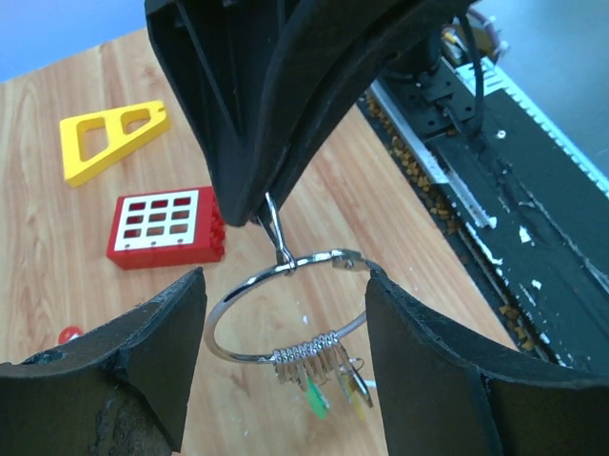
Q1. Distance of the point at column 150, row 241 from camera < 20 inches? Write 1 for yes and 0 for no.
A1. 1

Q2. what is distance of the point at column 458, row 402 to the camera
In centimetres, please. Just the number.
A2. 6.9

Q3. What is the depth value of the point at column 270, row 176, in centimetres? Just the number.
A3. 13.9

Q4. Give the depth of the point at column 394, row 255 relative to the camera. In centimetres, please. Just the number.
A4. 35.7

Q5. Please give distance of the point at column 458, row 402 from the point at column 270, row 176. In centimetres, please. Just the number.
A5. 9.2

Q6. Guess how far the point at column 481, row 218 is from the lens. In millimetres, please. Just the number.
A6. 364

